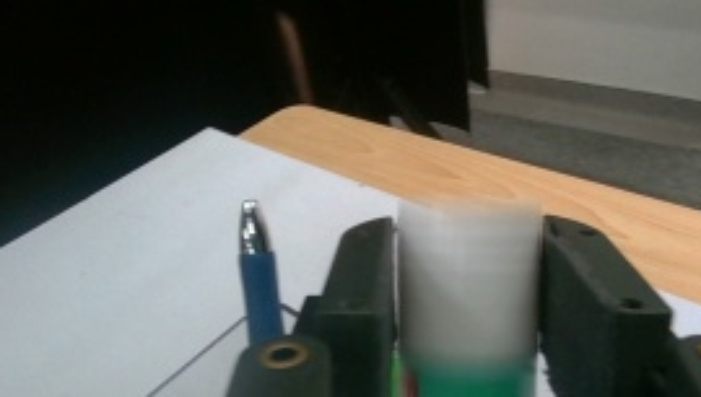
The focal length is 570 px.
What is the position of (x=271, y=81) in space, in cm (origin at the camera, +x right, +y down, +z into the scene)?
(-19.2, -29.0, 146.4)

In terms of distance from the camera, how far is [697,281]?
0.296m

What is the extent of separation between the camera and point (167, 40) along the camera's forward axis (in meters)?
1.260

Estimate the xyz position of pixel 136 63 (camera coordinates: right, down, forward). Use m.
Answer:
(-0.430, -0.273, 1.223)

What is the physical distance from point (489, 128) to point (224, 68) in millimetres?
791

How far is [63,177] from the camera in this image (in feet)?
3.843

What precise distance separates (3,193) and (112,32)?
1.193 ft

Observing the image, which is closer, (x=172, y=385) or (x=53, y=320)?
(x=172, y=385)

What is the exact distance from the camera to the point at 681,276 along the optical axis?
0.301 metres

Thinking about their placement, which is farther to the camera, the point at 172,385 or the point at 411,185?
the point at 411,185

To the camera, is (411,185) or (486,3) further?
(486,3)

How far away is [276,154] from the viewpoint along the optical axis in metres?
0.479

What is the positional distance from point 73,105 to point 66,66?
7.2 cm

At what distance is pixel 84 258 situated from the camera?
1.359 feet

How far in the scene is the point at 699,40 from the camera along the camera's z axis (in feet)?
4.459

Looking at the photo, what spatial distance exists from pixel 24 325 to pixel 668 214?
41.3 cm

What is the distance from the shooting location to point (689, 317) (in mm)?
254

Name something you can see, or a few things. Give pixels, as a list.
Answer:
- glue stick (466, 351)
